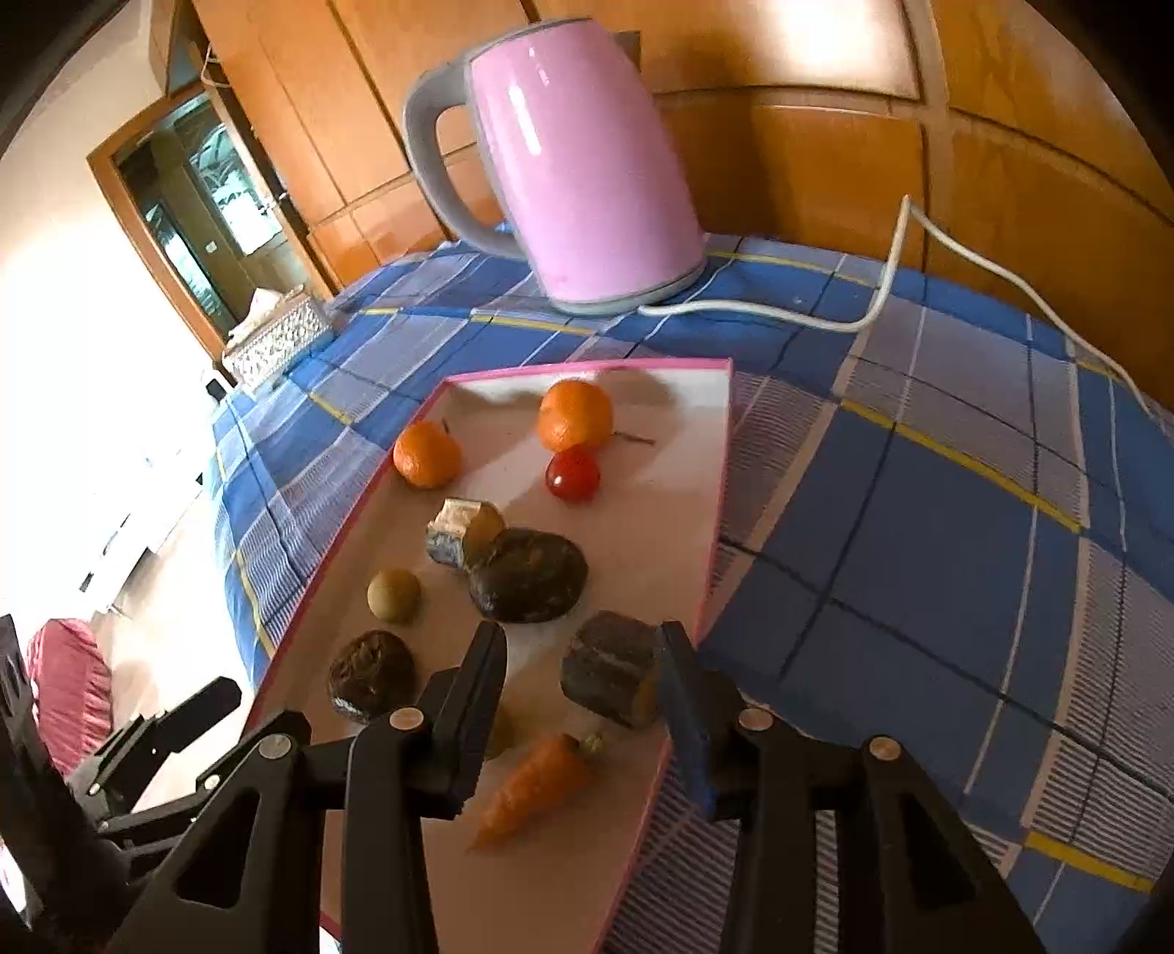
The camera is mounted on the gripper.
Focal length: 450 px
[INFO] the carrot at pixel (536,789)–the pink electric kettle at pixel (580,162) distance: 33.6cm.
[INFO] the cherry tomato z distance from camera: 20.2cm.
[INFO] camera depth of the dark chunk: 12.5cm.
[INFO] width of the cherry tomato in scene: 2.6cm.
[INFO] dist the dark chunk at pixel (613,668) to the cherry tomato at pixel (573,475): 10.0cm.
